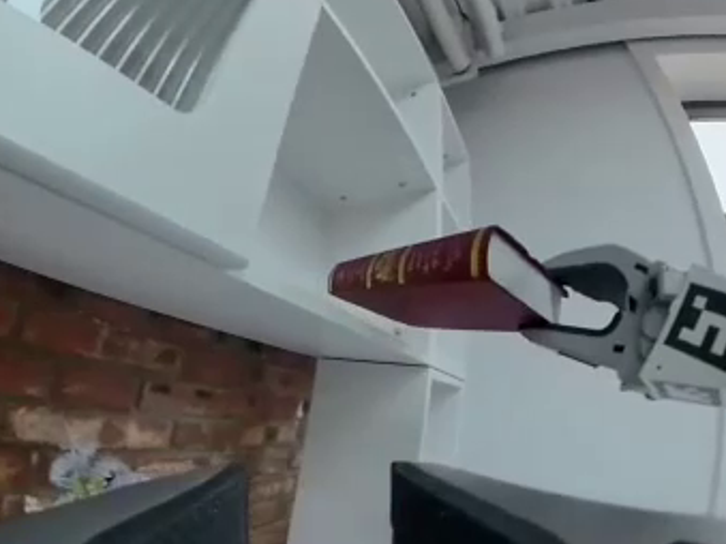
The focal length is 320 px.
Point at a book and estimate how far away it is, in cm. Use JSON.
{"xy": [476, 277], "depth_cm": 22.0}
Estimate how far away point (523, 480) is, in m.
0.81
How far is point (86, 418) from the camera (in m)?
0.36
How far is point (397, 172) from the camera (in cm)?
54.0
